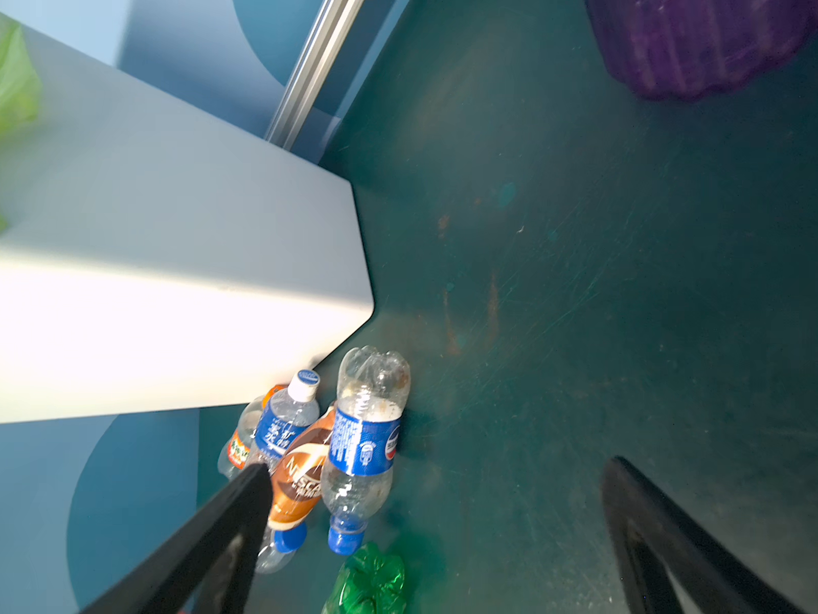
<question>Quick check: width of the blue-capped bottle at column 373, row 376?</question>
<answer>Roughly 5.3 centimeters.</answer>
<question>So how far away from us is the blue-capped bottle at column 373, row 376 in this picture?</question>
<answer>28.2 centimeters, roughly.</answer>
